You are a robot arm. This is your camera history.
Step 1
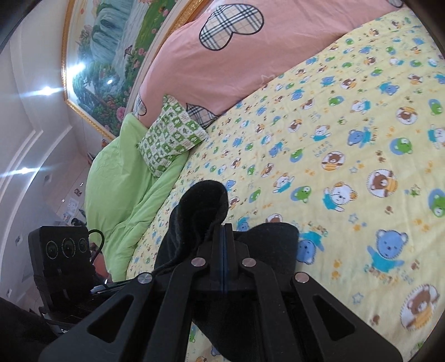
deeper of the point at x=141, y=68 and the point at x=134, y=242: The point at x=141, y=68.
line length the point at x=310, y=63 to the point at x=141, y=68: 90cm.
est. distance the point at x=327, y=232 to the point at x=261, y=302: 11cm.
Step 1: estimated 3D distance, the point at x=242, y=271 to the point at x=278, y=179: 19cm.
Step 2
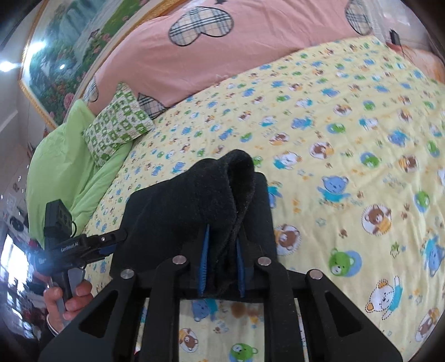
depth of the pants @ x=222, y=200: 11cm.
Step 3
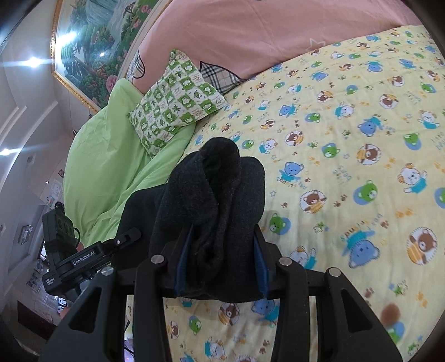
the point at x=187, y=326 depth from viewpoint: 17cm.
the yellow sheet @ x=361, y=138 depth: 15cm.
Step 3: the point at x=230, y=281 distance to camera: 10cm.
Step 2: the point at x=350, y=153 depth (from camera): 16cm.
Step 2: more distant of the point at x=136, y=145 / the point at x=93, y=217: The point at x=136, y=145.
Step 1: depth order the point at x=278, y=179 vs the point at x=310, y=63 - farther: The point at x=310, y=63.
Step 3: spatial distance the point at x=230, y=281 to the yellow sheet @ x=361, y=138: 21cm.
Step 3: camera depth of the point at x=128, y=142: 60cm.
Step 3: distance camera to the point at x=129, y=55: 64cm.
